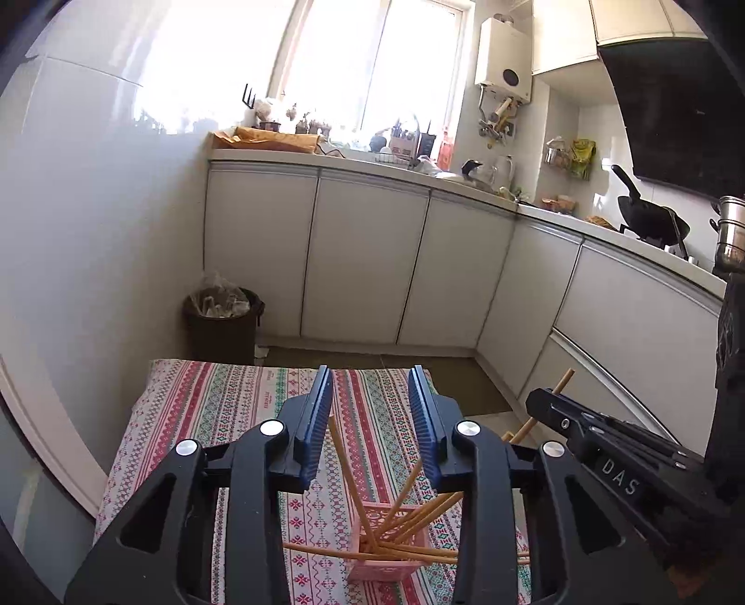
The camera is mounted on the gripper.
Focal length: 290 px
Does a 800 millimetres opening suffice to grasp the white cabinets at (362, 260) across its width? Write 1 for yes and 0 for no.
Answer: 1
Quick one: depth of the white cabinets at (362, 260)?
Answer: approximately 1.039 metres
